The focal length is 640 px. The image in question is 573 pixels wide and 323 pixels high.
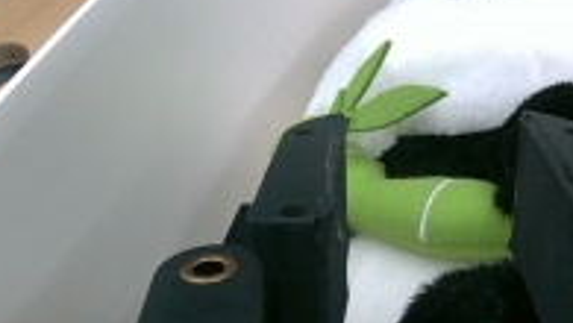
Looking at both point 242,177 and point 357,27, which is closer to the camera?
point 242,177

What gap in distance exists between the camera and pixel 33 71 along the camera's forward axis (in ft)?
0.545

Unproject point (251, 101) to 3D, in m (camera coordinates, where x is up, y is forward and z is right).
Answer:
(0.022, 0.238, -0.012)

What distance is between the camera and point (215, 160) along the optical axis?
226 millimetres

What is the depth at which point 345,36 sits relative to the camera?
0.268 metres

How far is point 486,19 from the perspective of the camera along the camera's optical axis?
17.7cm

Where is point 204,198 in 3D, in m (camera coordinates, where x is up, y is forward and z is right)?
(-0.013, 0.223, -0.027)

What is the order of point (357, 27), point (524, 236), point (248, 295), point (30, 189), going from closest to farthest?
point (248, 295), point (524, 236), point (30, 189), point (357, 27)

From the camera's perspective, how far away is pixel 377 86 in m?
0.177

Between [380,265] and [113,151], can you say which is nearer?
[380,265]

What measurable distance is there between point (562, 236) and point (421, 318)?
3.2cm

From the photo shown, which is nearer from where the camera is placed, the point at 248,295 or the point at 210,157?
the point at 248,295

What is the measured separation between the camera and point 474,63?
0.170 metres

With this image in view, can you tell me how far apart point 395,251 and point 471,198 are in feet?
0.083

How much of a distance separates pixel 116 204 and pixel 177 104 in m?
0.038

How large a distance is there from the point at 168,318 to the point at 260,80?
0.179 m

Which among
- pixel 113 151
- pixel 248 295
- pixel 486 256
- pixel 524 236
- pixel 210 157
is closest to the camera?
pixel 248 295

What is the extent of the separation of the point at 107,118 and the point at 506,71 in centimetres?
11.0

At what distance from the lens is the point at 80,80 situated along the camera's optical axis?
0.583 ft

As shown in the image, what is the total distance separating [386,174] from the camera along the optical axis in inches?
6.71

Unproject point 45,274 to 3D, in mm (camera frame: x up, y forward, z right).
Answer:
(-29, 172, -59)

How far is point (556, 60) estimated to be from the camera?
0.164 m
